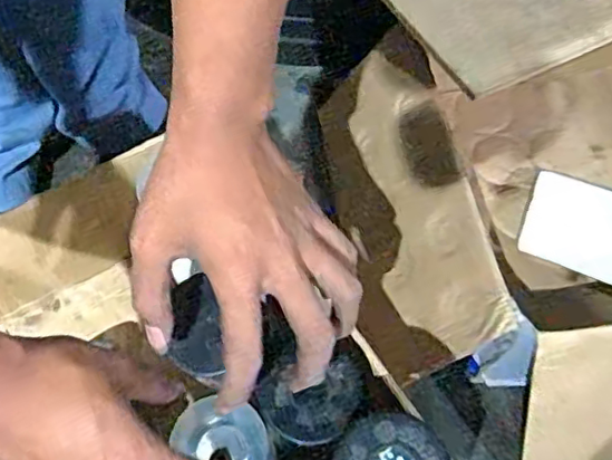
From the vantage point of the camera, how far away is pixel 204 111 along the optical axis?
327 millimetres

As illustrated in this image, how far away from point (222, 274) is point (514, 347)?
0.890ft

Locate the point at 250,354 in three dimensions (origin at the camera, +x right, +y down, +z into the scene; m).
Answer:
(-0.029, 0.062, 0.340)

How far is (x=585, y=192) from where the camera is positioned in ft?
2.226

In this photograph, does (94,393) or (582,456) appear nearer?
(94,393)

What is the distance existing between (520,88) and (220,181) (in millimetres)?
535

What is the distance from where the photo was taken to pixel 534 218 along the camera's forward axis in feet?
2.174

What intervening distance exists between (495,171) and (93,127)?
1.402 feet

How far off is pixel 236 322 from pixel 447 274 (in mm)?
252

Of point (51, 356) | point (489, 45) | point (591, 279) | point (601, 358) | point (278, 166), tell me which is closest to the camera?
point (51, 356)

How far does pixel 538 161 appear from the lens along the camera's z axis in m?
0.704

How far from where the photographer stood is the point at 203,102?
1.067ft

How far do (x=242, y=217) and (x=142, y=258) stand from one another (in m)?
0.057

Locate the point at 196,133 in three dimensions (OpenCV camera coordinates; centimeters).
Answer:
(-5.7, -5.1, 33.4)

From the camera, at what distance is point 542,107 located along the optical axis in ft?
2.482

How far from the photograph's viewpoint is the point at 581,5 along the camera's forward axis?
564 millimetres

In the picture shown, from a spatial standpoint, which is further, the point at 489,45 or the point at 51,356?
the point at 489,45

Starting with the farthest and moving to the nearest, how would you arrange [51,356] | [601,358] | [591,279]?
[591,279], [601,358], [51,356]

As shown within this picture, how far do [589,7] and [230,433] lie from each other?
1.488 ft

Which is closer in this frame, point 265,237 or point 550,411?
point 265,237

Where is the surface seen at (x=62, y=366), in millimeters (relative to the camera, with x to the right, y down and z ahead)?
(-125, 69, 338)

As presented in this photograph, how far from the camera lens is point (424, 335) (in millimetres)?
556

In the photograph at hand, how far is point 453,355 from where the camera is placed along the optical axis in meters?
0.532
